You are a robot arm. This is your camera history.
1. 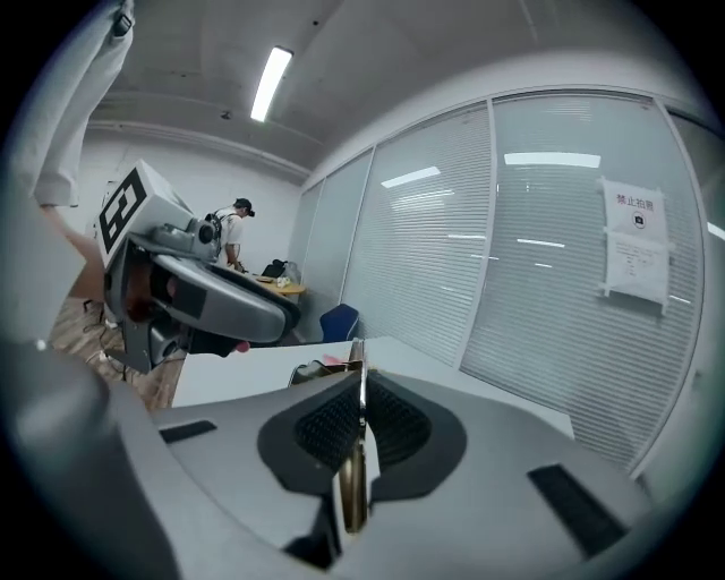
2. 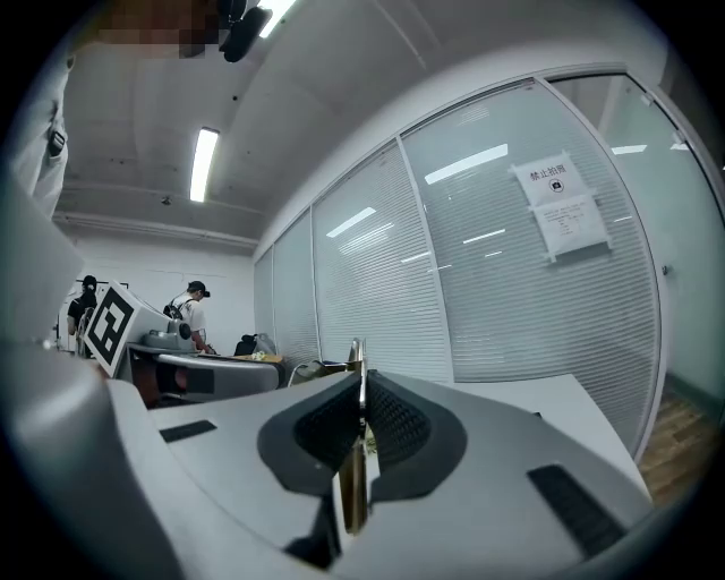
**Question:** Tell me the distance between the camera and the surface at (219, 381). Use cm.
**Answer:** 9.3

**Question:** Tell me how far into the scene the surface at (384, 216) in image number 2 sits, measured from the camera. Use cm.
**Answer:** 106.6

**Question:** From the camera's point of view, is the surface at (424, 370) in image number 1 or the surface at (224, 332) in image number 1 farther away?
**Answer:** surface at (424, 370) in image number 1

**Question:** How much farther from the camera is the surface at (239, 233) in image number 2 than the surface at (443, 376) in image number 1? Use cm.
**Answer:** 221.6

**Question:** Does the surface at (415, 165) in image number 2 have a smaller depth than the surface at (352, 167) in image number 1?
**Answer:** Yes

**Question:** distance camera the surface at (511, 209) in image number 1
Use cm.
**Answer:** 60.0

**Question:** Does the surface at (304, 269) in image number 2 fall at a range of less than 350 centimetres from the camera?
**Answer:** Yes

